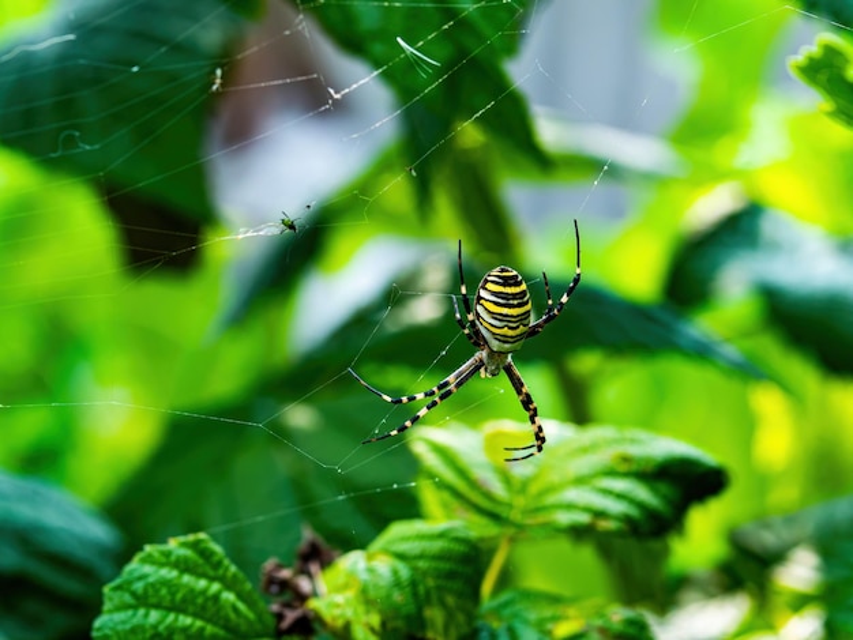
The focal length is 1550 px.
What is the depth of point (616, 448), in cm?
17.1
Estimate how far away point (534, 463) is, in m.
0.18
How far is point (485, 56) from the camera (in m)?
0.18
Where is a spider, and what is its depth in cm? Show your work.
Pixel: (491, 343)
Opposite edges: (374, 441), (575, 221)
Apparent span = √((575 - 374)² + (441 - 221)²) = 298 px
True span ≈ 3.9 cm
Distance from the camera = focal length · true span / apparent span = 1550 · 3.9 / 298 = 20.3 cm
